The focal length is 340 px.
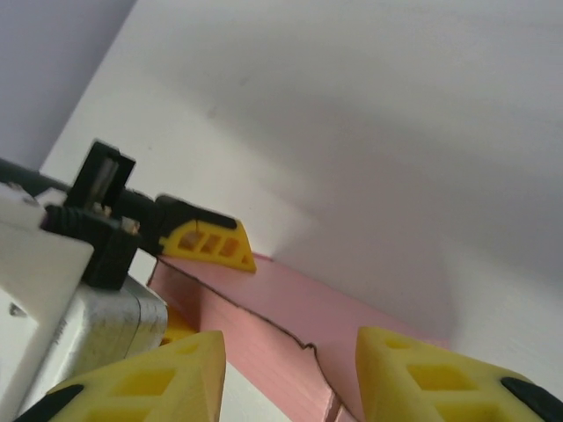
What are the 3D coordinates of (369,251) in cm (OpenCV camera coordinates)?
(6.1, 2.9, 24.4)

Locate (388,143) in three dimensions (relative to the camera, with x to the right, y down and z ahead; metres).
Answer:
(0.079, -0.050, 0.257)

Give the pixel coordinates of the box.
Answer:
(290, 304)

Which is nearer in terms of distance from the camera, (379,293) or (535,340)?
(535,340)

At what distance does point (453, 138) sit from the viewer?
0.232 meters

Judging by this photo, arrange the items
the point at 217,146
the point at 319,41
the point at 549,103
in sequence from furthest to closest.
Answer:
the point at 217,146
the point at 319,41
the point at 549,103

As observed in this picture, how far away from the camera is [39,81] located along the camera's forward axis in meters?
0.563

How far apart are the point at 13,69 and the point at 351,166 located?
0.578m

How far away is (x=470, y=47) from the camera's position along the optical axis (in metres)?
0.242

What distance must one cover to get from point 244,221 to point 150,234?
141 millimetres

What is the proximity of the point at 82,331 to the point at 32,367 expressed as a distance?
0.022 meters

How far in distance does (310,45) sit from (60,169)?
481mm

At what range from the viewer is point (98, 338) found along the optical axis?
0.117 metres

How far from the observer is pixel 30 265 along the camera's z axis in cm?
11.8

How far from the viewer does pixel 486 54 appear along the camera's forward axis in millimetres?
234

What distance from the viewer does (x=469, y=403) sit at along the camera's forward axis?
0.058 metres

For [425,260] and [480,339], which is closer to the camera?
[480,339]

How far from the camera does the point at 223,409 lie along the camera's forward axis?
10.84 inches
